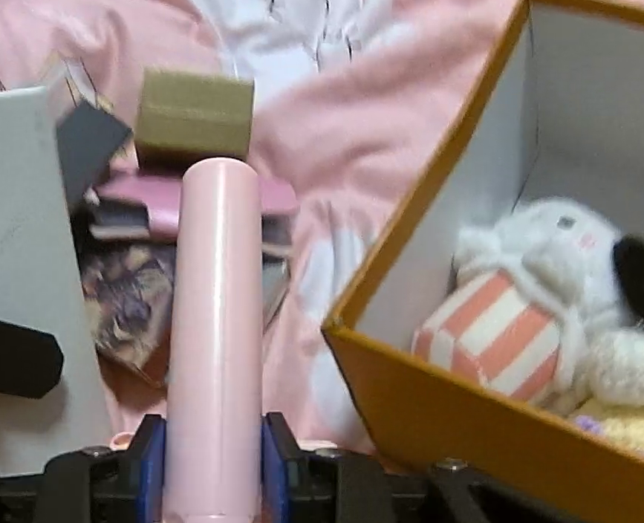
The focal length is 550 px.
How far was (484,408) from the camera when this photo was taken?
0.460ft

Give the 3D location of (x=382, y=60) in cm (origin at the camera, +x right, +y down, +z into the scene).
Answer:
(4.2, -12.7, 33.9)

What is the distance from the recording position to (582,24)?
24.4 cm

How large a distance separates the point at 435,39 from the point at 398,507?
322 millimetres

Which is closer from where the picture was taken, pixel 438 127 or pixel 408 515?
pixel 408 515

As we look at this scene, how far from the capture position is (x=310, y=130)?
0.328m

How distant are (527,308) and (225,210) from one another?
0.112m

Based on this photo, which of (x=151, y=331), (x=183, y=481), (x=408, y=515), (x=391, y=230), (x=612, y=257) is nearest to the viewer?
(x=408, y=515)

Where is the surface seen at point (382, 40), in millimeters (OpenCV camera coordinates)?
(50, -162, 388)

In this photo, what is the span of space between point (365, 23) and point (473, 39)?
0.289 ft

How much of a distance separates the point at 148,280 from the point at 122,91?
161 millimetres

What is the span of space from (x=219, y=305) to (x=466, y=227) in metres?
0.125

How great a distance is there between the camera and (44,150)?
0.136m

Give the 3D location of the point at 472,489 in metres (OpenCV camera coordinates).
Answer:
(0.026, 0.036, 0.083)

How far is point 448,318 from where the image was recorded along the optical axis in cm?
19.4

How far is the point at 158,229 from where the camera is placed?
0.251 m

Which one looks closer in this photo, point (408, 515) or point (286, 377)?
point (408, 515)

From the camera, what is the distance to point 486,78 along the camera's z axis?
0.213 meters

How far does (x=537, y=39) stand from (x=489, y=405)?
8.44 inches

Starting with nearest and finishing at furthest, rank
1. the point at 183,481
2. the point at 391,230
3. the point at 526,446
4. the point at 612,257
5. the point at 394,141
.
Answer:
the point at 183,481 < the point at 526,446 < the point at 391,230 < the point at 612,257 < the point at 394,141

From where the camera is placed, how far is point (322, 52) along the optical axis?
1.303ft

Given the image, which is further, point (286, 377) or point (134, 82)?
point (134, 82)

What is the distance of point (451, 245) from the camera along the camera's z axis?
0.219 meters
